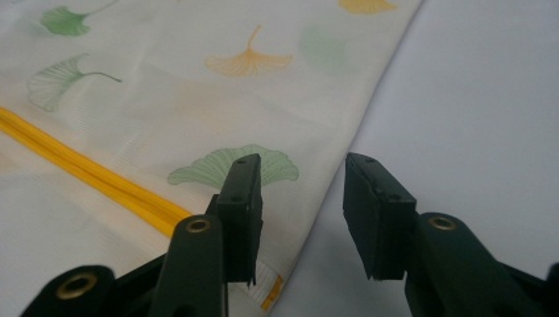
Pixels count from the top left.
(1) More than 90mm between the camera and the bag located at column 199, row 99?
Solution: yes
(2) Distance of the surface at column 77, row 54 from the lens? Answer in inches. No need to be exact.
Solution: 9
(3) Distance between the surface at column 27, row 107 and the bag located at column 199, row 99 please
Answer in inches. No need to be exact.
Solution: 5
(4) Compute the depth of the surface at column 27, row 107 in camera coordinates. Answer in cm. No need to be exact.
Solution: 20
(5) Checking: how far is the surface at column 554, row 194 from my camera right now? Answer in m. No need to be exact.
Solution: 0.14
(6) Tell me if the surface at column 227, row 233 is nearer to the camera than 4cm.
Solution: no
